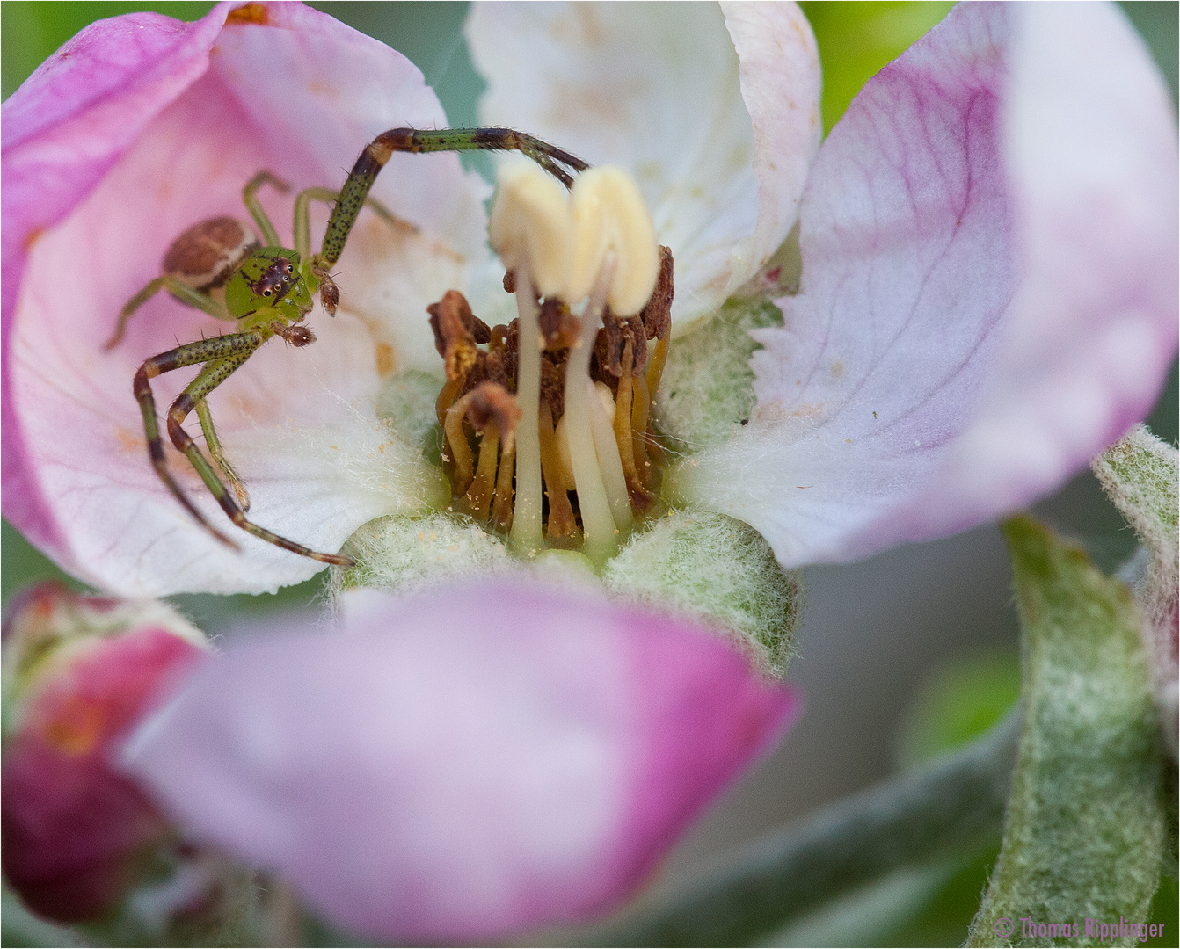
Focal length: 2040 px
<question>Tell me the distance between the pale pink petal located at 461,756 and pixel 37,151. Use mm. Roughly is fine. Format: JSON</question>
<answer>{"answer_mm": 20}</answer>
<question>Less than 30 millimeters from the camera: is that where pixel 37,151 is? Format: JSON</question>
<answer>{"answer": false}</answer>
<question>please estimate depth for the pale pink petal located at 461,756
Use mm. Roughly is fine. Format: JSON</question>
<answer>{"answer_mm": 41}</answer>
